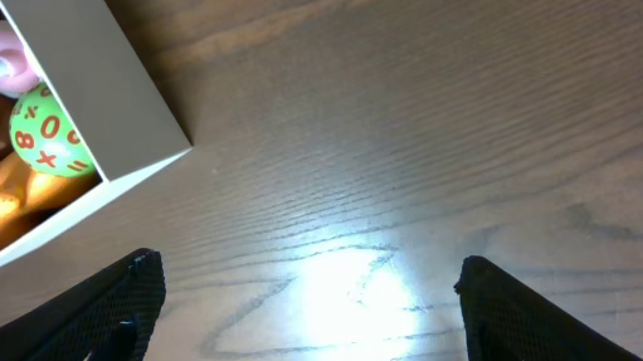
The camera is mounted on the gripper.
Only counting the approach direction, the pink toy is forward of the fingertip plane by 20.7cm.
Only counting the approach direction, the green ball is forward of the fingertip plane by 14.1cm.
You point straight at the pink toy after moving 21.7cm left and 0.2cm up.
